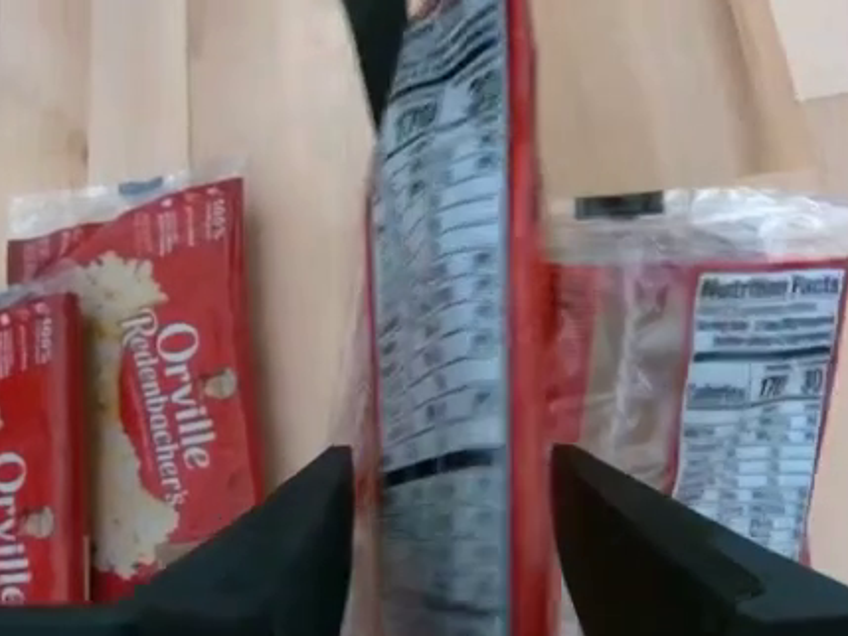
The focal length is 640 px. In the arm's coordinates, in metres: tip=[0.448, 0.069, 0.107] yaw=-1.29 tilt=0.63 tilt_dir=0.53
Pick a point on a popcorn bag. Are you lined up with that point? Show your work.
Popcorn bag: at (137, 243)
Spot straight below the gripper: (461, 468)
Error right in the picture: about -0.129 m
Error up in the picture: about 0.094 m
Picture right, in the arm's axes = (cos(yaw), sin(yaw)) = (cos(-1.29), sin(-1.29)) = (0.277, -0.961)
Picture up, in the arm's axes = (-sin(yaw), cos(yaw)) = (0.961, 0.277)
Move = error right * picture right + error up * picture up = -0.129 * (0.277, -0.961) + 0.094 * (0.961, 0.277) = (0.055, 0.150) m
New position = tip + move = (0.448, 0.069) + (0.055, 0.150) = (0.503, 0.219) m
Distance to move = sqrt(0.055^2 + 0.150^2) = 0.160 m
Lined up (within 0.02 m)? 0.160 >= 0.02, so no
